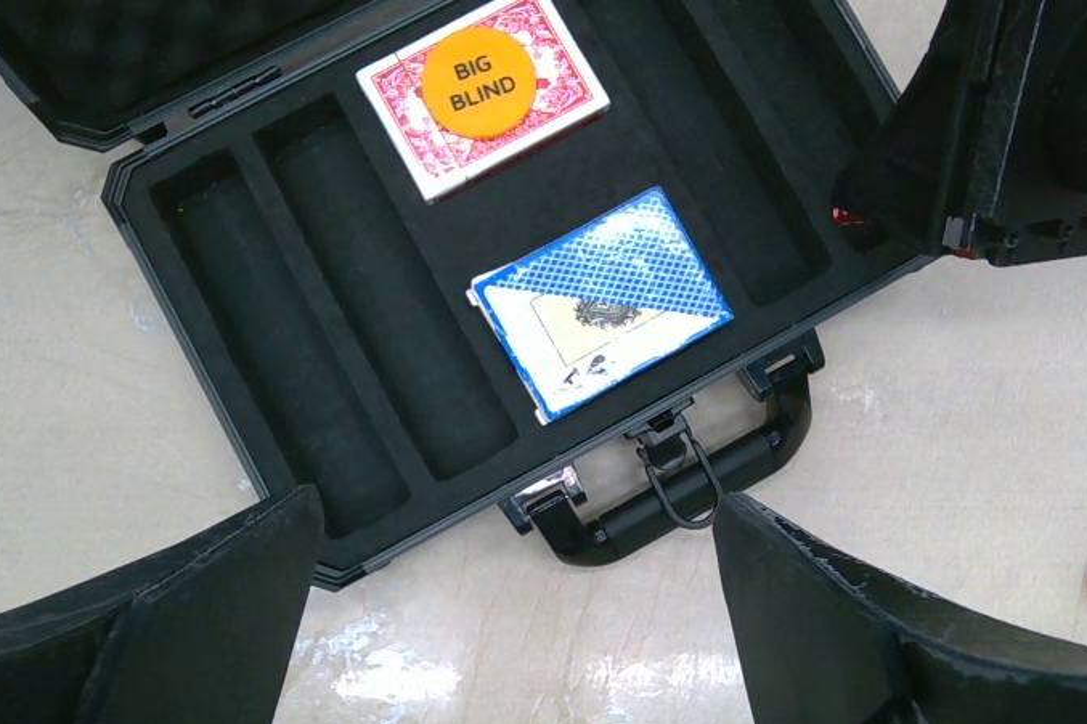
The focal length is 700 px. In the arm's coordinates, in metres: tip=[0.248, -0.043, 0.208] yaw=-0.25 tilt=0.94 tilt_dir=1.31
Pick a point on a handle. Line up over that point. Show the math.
Handle: at (596, 541)
Spot straight below the gripper: (526, 479)
Error right in the picture ≈ 0.032 m
Error up in the picture ≈ -0.030 m
Picture right, in the arm's axes = (cos(yaw), sin(yaw)) = (cos(-0.25), sin(-0.25)) = (0.969, -0.247)
Picture up, in the arm's axes = (-sin(yaw), cos(yaw)) = (0.247, 0.969)
Move = error right * picture right + error up * picture up = 0.032 * (0.969, -0.247) + (-0.030) * (0.247, 0.969) = (0.024, -0.037) m
Goal = tip + move = (0.248, -0.043) + (0.024, -0.037) = (0.272, -0.080) m
Length of the move = sqrt(0.024^2 + (-0.037)^2) = 0.044 m
Already lined up (within 0.02 m)? 0.044 >= 0.02, so no
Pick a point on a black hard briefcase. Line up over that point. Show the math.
Black hard briefcase: at (309, 268)
Spot straight below the gripper: (526, 479)
Error right in the picture ≈ -0.095 m
Error up in the picture ≈ 0.089 m
Picture right, in the arm's axes = (cos(yaw), sin(yaw)) = (cos(-0.25), sin(-0.25)) = (0.969, -0.247)
Picture up, in the arm's axes = (-sin(yaw), cos(yaw)) = (0.247, 0.969)
Move = error right * picture right + error up * picture up = -0.095 * (0.969, -0.247) + 0.089 * (0.247, 0.969) = (-0.070, 0.110) m
Goal = tip + move = (0.248, -0.043) + (-0.070, 0.110) = (0.178, 0.067) m
Length of the move = sqrt((-0.070)^2 + 0.110^2) = 0.130 m
Already lined up (within 0.02 m)? 0.130 >= 0.02, so no
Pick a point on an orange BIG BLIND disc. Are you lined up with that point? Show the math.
Orange BIG BLIND disc: at (479, 63)
Spot straight below the gripper: (526, 479)
Error right in the picture ≈ -0.022 m
Error up in the picture ≈ 0.177 m
Picture right, in the arm's axes = (cos(yaw), sin(yaw)) = (cos(-0.25), sin(-0.25)) = (0.969, -0.247)
Picture up, in the arm's axes = (-sin(yaw), cos(yaw)) = (0.247, 0.969)
Move = error right * picture right + error up * picture up = -0.022 * (0.969, -0.247) + 0.177 * (0.247, 0.969) = (0.022, 0.177) m
Goal = tip + move = (0.248, -0.043) + (0.022, 0.177) = (0.270, 0.134) m
Length of the move = sqrt(0.022^2 + 0.177^2) = 0.178 m
Lined up (within 0.02 m)? 0.178 >= 0.02, so no
